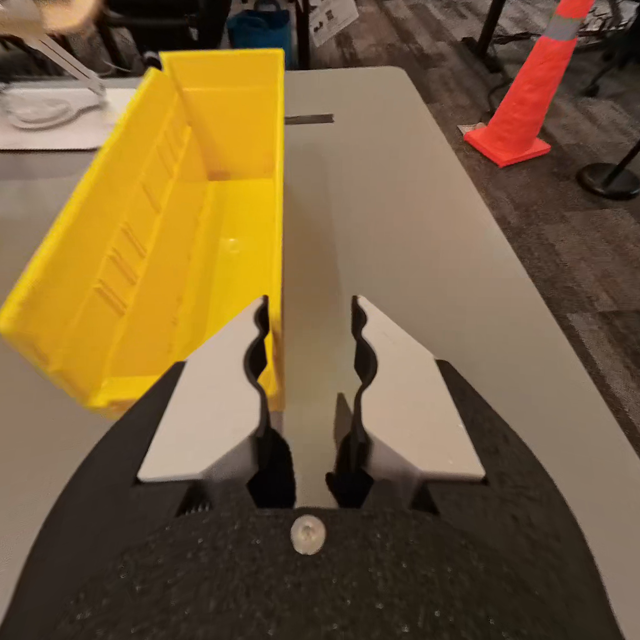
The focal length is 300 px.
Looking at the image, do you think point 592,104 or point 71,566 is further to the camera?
point 592,104

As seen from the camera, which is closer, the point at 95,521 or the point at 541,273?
the point at 95,521

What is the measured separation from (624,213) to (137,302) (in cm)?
179.8

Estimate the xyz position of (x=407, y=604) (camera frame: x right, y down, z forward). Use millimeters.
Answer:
(12, 40, 41)

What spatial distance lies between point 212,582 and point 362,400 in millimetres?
48

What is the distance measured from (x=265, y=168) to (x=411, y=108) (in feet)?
0.813

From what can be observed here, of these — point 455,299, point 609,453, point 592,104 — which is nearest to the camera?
point 609,453

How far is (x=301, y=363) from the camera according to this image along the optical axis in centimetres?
21.0

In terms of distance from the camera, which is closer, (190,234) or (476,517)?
(476,517)

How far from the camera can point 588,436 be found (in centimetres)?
18.5

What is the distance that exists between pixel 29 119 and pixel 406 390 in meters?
0.573

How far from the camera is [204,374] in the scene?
86 mm

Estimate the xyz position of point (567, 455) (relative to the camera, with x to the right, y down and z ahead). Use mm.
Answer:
(147, 82, 178)

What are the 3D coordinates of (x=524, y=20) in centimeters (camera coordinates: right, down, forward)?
(171.4, -251.5, 264.5)

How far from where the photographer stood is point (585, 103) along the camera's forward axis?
1.821 metres

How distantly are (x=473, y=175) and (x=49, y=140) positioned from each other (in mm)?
1548

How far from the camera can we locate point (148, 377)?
149 mm

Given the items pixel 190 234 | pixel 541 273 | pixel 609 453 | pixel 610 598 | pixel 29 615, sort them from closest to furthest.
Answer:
pixel 29 615 < pixel 610 598 < pixel 609 453 < pixel 190 234 < pixel 541 273

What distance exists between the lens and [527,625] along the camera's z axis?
40mm

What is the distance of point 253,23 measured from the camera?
1788mm

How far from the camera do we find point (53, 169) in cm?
34.3

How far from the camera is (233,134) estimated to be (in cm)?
30.3

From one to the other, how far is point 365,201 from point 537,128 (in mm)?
1623
